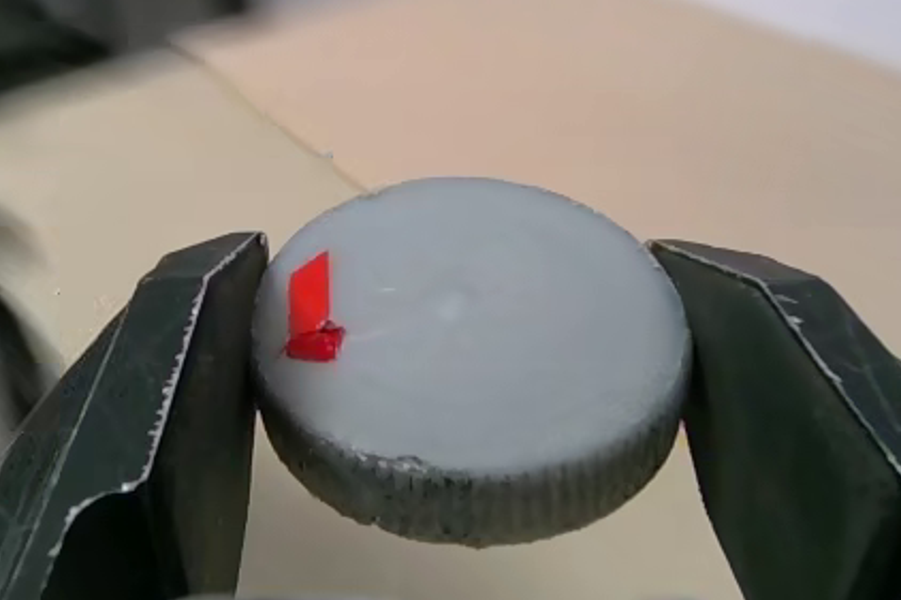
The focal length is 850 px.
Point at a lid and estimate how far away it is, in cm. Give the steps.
Position in the image: (472, 355)
Edge pixels: (253, 362), (690, 362)
Apparent span = 690 - 253 = 437 px
Actual span ≈ 4.4 cm
Depth = focal length · actual span / apparent span = 850 · 4.4 / 437 = 8.6 cm
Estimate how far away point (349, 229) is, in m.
0.101
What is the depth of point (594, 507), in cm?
7.5
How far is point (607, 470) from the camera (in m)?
0.075
